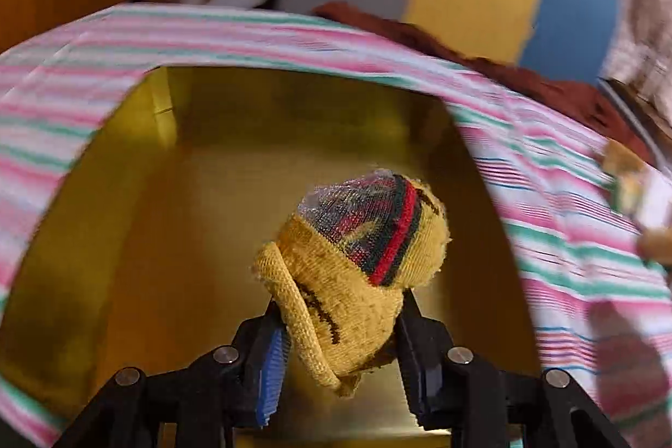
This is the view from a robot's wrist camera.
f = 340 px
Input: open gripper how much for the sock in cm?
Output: Just about 4.5 cm.
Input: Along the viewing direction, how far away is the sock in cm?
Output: The depth is 9.6 cm.
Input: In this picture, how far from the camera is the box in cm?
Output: 19.4 cm.
